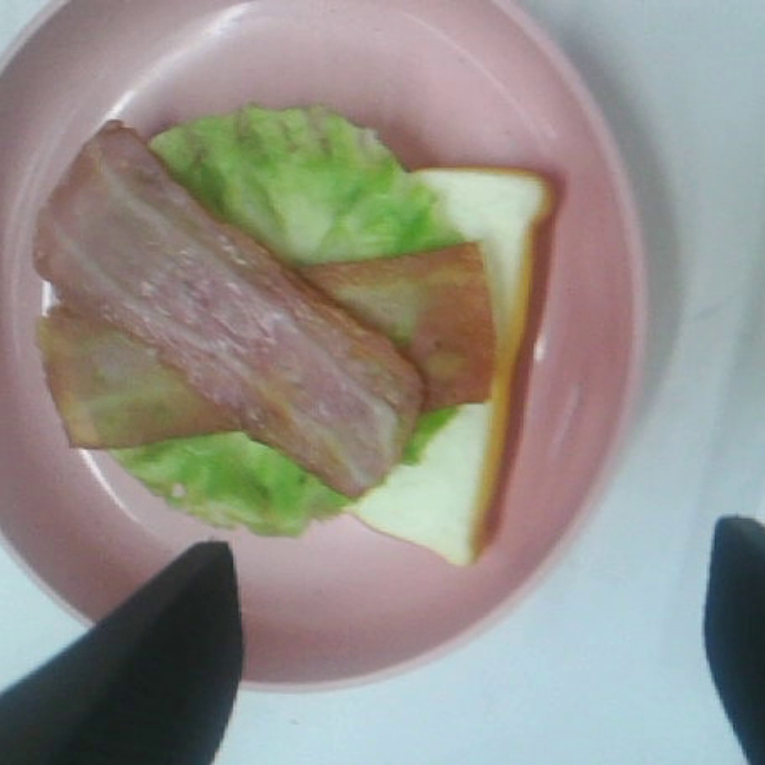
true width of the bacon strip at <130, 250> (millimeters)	41
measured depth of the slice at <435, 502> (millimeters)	232
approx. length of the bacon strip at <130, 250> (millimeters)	125
